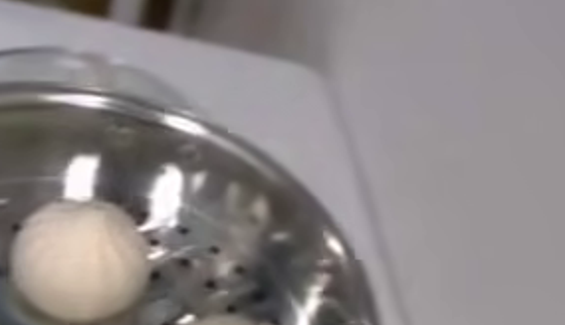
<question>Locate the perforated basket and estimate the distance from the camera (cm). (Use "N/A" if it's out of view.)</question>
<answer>(318, 288), 39.5 cm</answer>
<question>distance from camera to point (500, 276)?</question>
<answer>Approx. 52.4 cm</answer>
